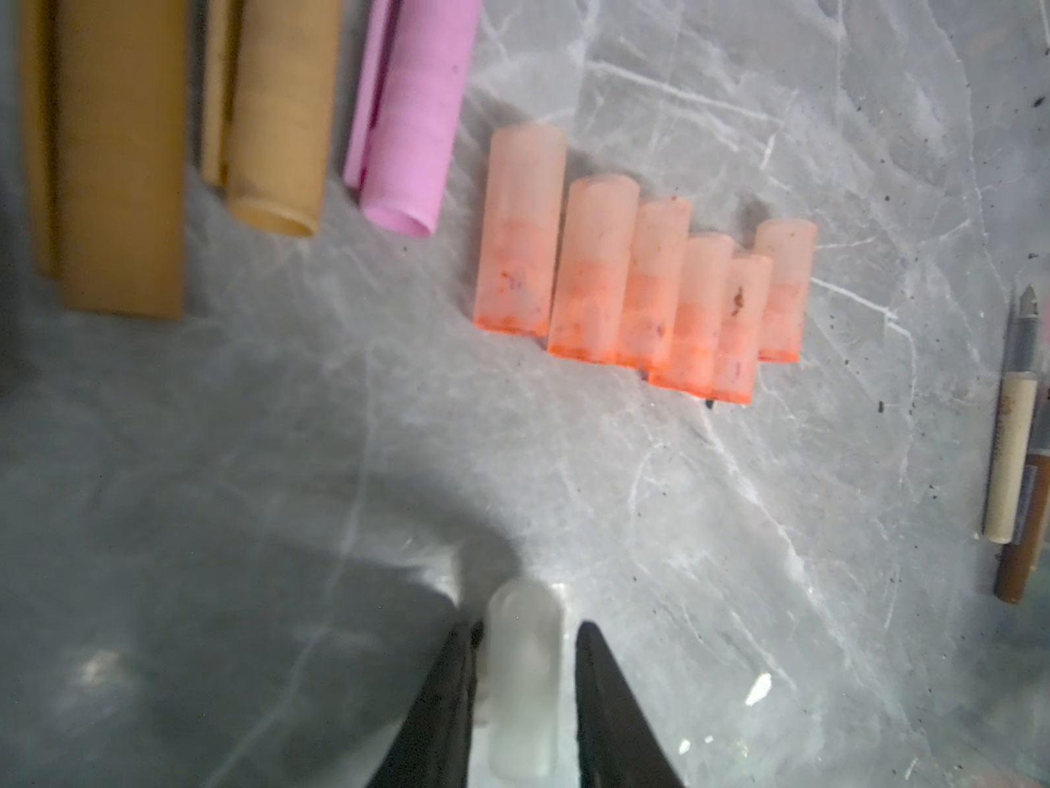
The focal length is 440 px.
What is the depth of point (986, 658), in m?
0.25
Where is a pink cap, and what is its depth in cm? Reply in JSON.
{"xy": [410, 117], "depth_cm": 7.4}
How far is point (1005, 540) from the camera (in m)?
0.24
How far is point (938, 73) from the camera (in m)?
0.17
